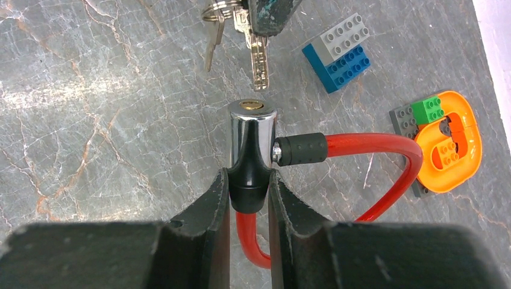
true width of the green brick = 3.6 cm
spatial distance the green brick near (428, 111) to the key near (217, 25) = 34.4 cm
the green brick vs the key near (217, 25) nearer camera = The key
